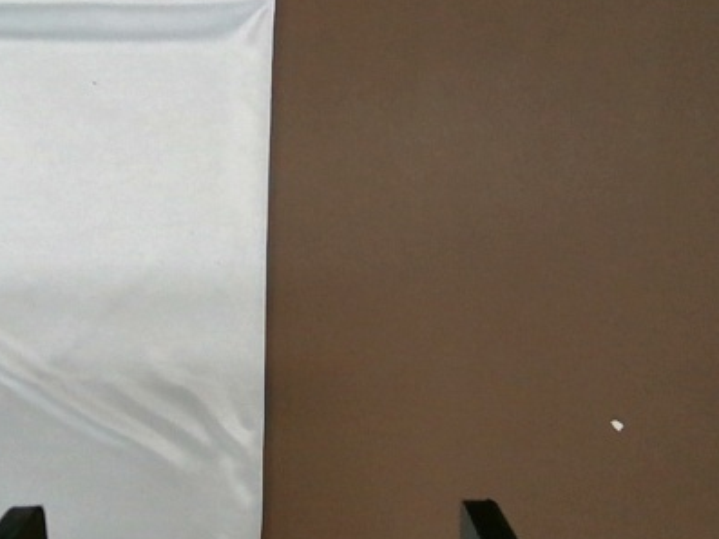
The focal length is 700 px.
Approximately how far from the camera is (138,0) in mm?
566

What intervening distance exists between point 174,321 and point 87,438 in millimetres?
130

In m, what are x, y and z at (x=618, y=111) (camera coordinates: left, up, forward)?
(-0.213, 0.131, 0.593)

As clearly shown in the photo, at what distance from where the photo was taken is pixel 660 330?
0.611m

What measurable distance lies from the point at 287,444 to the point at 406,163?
0.261 m

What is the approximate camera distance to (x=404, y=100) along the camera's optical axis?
58.4cm

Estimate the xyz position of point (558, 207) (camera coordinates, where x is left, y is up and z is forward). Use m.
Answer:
(-0.165, 0.052, 0.598)

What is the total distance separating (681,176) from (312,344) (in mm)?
338

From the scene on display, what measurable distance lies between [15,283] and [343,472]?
0.328 metres

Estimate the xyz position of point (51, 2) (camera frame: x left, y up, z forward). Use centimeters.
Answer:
(25.8, 22.4, 56.2)

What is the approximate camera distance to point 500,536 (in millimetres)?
133

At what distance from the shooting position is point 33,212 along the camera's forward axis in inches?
22.78

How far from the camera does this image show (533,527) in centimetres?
62.0

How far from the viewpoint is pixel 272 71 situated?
57.7cm

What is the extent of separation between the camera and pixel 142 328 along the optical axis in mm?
591

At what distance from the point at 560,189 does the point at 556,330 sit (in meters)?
0.119

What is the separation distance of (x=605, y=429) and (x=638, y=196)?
200 millimetres

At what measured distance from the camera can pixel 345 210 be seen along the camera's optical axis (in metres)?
0.590
